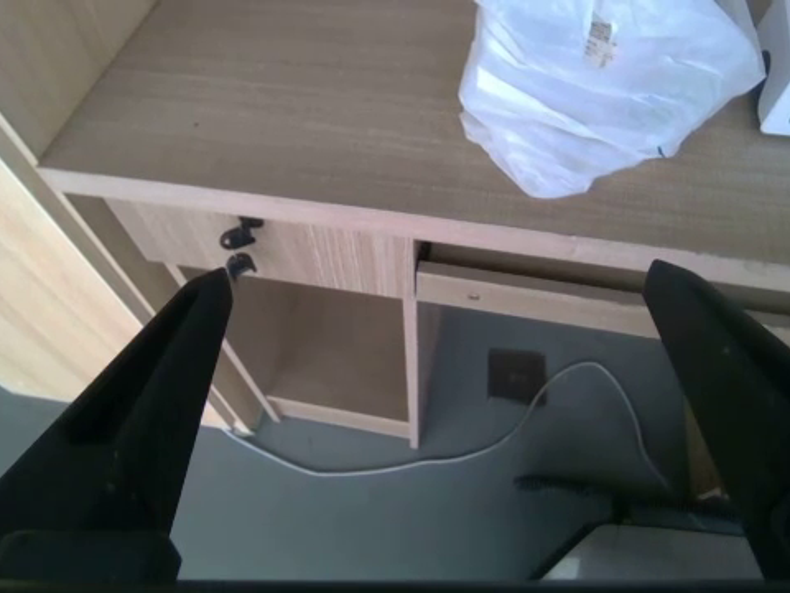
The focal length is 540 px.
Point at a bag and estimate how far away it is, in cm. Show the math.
Location: (599, 76)
Endpoints: (461, 98), (729, 98)
Span in the image = 729 − 461 = 268 px
True span ≈ 18.0 cm
Depth = focal length × true span / span in the image = 540 × 18.0 / 268 = 36.3 cm
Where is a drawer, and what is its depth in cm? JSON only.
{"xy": [306, 254], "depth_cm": 49.9}
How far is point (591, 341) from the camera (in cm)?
111.6
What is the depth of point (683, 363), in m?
0.108
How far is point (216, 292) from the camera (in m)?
0.118
